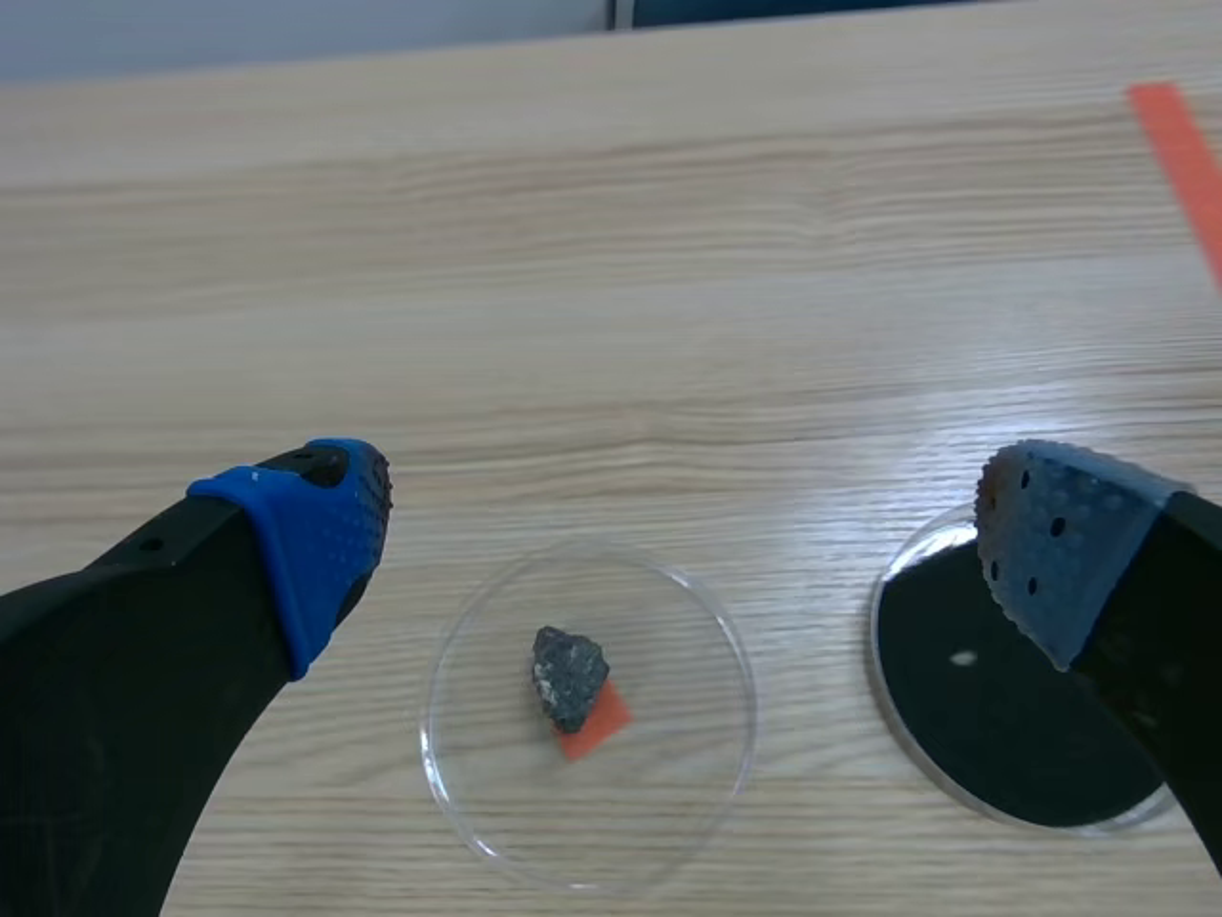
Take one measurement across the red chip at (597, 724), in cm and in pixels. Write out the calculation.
True size ~ 2.2 cm
Edges: (569, 758), (621, 697)
Apparent size = sqrt((621 - 569)**2 + (758 - 697)**2) = 80 px
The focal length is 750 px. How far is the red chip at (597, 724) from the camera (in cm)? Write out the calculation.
Depth = focal length * true size / apparent size = 750 * 2.2 / 80 = 20.6 cm
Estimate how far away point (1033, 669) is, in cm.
20.5
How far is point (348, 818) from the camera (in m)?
0.204
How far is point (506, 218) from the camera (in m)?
0.301
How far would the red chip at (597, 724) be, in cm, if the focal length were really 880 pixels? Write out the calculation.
Depth = focal length * true size / apparent size = 880 * 2.2 / 80 = 24.2 cm
